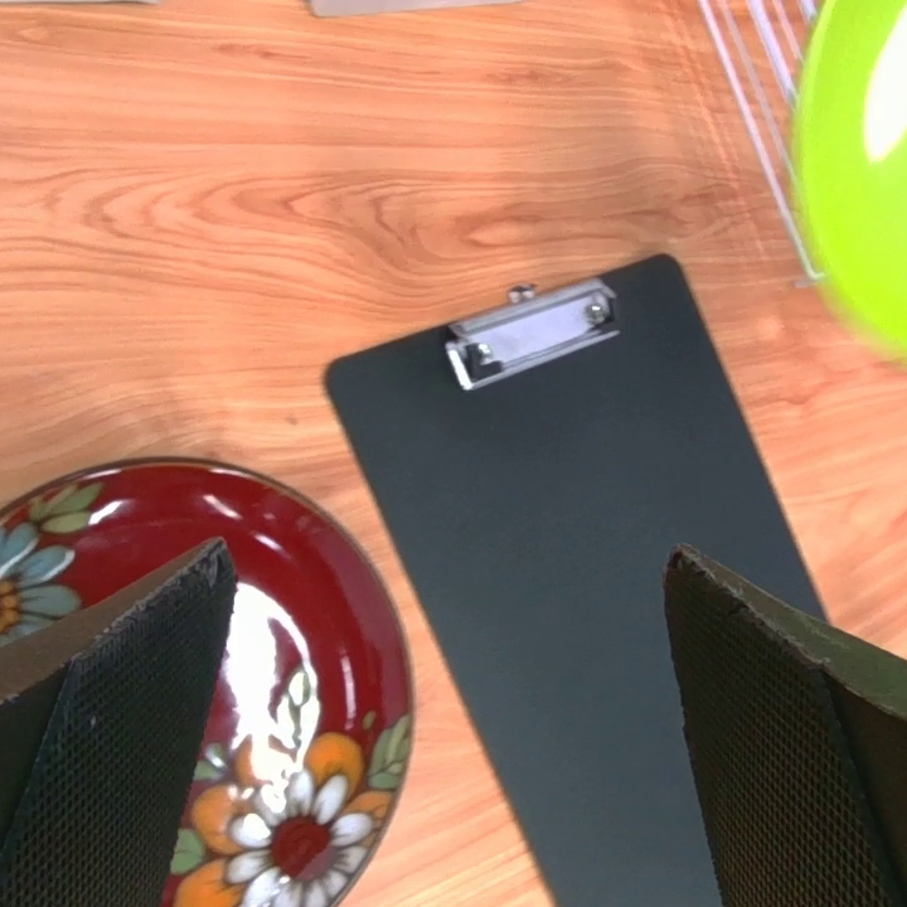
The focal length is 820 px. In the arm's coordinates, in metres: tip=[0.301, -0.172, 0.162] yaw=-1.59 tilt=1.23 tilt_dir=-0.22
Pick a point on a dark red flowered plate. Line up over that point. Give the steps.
Dark red flowered plate: at (306, 738)
Where the gripper would land: (228, 630)
Offset right in the picture ≈ 0.028 m
Offset up in the picture ≈ -0.034 m
Picture right, in the arm's axes = (cos(yaw), sin(yaw)) = (cos(-1.59), sin(-1.59)) = (-0.019, -1.000)
Picture up, in the arm's axes = (-sin(yaw), cos(yaw)) = (1.000, -0.019)
Move = offset right × picture right + offset up × picture up = 0.028 × (-0.019, -1.000) + (-0.034) × (1.000, -0.019) = (-0.035, -0.027) m
Goal = tip + move = (0.301, -0.172) + (-0.035, -0.027) = (0.266, -0.199) m
Distance to move = √((-0.035)² + (-0.027)²) = 0.044 m
Lined up to begin with (within 0.02 m)? 0.044 ≥ 0.02, so no
